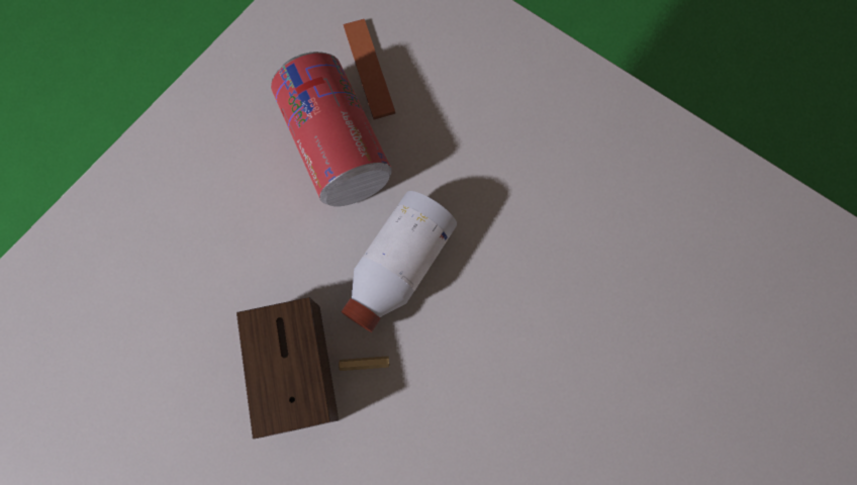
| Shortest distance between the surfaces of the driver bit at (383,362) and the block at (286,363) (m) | 0.008 m |
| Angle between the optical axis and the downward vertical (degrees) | 16° |
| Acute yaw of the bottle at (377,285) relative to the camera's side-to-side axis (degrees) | 58° |
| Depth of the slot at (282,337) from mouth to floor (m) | 0.004 m |
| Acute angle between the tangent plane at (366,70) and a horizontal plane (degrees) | 0° |
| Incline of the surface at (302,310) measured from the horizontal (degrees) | 0° |
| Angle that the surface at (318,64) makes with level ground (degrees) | 23° |
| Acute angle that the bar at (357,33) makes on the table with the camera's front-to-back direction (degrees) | 19° |
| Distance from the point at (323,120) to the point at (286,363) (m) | 0.196 m |
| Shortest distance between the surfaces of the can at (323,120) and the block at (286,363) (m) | 0.083 m |
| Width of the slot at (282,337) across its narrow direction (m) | 0.006 m |
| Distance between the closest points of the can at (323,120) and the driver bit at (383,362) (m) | 0.131 m |
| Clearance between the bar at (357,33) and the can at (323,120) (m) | 0.017 m |
